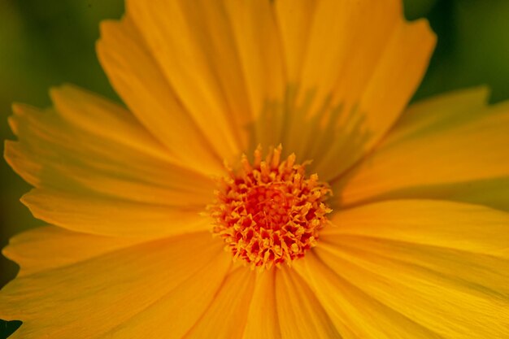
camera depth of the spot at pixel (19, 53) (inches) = 4
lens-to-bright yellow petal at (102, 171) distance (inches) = 4
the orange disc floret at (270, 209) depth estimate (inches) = 3
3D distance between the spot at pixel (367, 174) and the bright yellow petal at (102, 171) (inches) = 1
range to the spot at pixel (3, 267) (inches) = 4
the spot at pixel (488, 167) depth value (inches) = 3
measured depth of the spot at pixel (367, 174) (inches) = 4
